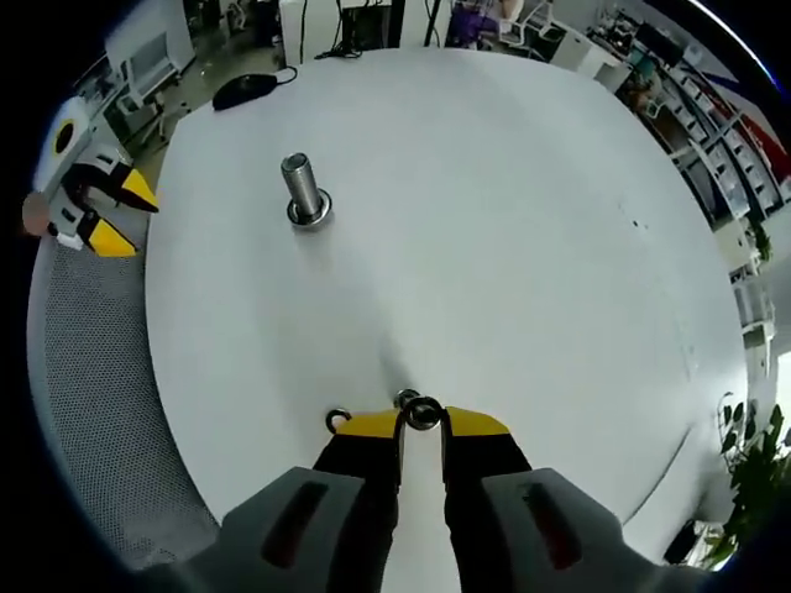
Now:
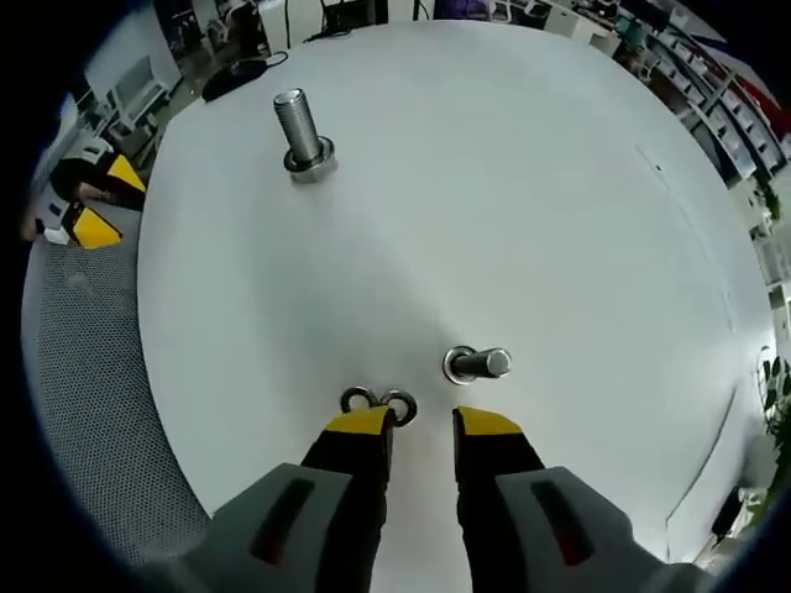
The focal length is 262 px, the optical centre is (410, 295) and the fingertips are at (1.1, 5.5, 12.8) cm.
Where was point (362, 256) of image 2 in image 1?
[351, 304]
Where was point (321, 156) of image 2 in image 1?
[321, 210]
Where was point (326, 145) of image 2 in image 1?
[326, 200]
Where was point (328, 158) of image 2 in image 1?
[326, 213]
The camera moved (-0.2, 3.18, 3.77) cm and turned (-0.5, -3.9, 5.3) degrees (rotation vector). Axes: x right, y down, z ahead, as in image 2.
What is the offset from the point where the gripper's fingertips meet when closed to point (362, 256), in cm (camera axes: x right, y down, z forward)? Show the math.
In image 1: (351, 304)
Lens distortion: small
Corrected for the turn = (351, 304) rotated by (0.5, 3.9, -5.3) degrees = (370, 306)
Shift in y = 306 − 256 = 50 px
Pixels from centre = 306 − 295 = 11 px
Depth = (focal length × move down − pixels from centre × move ahead) / shift = (262 × 3.18 − 11 × 3.77) / 50 = (833.16 − 41.47) / 50 = 791.69 / 50 = 15.8 cm
Right of the camera = (x − centre x) × depth / focal length = (362 − 410) × 15.8 / 262 = -2.9 cm
Down from the camera = (y − centre y) × depth / focal length = (256 − 295) × 15.8 / 262 = -2.4 cm
From the fingertips = (right, down, depth) − fingertips = (-2.9, -2.4, 15.8) − (1.1, 5.5, 12.8) = (-4.0, -7.9, 3.0) cm
Would the fingertips close on that exact spot? no
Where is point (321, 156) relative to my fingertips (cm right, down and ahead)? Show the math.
In image 1: (321, 210)
Lens distortion: too large to triangulate
Depth ≈ 14.8 cm
Right of the camera ≈ -5.9 cm
Down from the camera ≈ -9.2 cm
From the fingertips = (right, down, depth) − fingertips = (-5.9, -9.2, 14.8) − (1.1, 5.5, 12.8) = (-7.0, -14.7, 2.0) cm
Would the fingertips close on that exact spot? no
